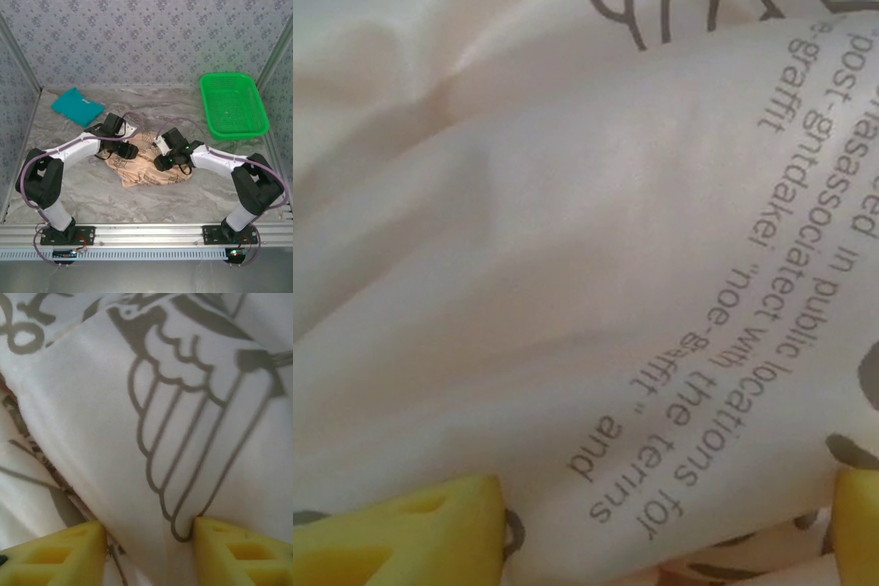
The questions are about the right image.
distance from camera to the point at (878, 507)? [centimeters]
7.4 centimeters
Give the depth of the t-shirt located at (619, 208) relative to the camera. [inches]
3.9 inches
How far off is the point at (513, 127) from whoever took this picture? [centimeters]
10.5 centimeters
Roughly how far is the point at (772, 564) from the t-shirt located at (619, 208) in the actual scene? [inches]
2.4 inches
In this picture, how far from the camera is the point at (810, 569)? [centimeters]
9.6 centimeters
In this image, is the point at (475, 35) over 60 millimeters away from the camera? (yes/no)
Yes
